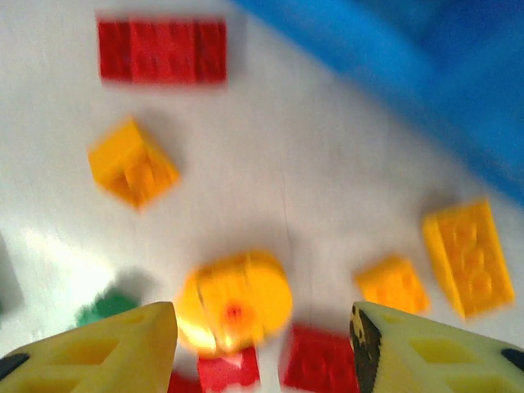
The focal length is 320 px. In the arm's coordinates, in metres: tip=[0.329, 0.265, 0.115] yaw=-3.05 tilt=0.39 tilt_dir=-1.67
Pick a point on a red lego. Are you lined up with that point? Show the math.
Red lego: pixel (221, 372)
Spot straight below the gripper: (249, 243)
Error right in the picture ≈ -0.018 m
Error up in the picture ≈ -0.064 m
Picture right, in the arm's axes = (cos(yaw), sin(yaw)) = (cos(-3.05), sin(-3.05)) = (-0.996, -0.091)
Picture up, in the arm's axes = (-sin(yaw), cos(yaw)) = (0.091, -0.996)
Move = error right × picture right + error up × picture up = -0.018 × (-0.996, -0.091) + (-0.064) × (0.091, -0.996) = (0.012, 0.065) m
New position = tip + move = (0.329, 0.265) + (0.012, 0.065) = (0.341, 0.330) m
Distance to move = √(0.012² + 0.065²) = 0.066 m
Lined up (within 0.02 m)? 0.066 ≥ 0.02, so no
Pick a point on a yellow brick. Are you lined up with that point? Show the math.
Yellow brick: pixel (461, 237)
Spot straight below the gripper: (249, 243)
Error right in the picture ≈ 0.116 m
Error up in the picture ≈ 0.004 m
Picture right, in the arm's axes = (cos(yaw), sin(yaw)) = (cos(-3.05), sin(-3.05)) = (-0.996, -0.091)
Picture up, in the arm's axes = (-sin(yaw), cos(yaw)) = (0.091, -0.996)
Move = error right × picture right + error up × picture up = 0.116 × (-0.996, -0.091) + 0.004 × (0.091, -0.996) = (-0.115, -0.015) m
New position = tip + move = (0.329, 0.265) + (-0.115, -0.015) = (0.214, 0.250) m
Distance to move = √((-0.115)² + (-0.015)²) = 0.116 m
Lined up (within 0.02 m)? 0.116 ≥ 0.02, so no
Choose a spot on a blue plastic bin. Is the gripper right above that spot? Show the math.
Blue plastic bin: pixel (443, 60)
Spot straight below the gripper: (249, 243)
Error right in the picture ≈ 0.077 m
Error up in the picture ≈ 0.086 m
Picture right, in the arm's axes = (cos(yaw), sin(yaw)) = (cos(-3.05), sin(-3.05)) = (-0.996, -0.091)
Picture up, in the arm's axes = (-sin(yaw), cos(yaw)) = (0.091, -0.996)
Move = error right × picture right + error up × picture up = 0.077 × (-0.996, -0.091) + 0.086 × (0.091, -0.996) = (-0.069, -0.093) m
New position = tip + move = (0.329, 0.265) + (-0.069, -0.093) = (0.260, 0.172) m
Distance to move = √((-0.069)² + (-0.093)²) = 0.116 m
Lined up (within 0.02 m)? 0.116 ≥ 0.02, so no
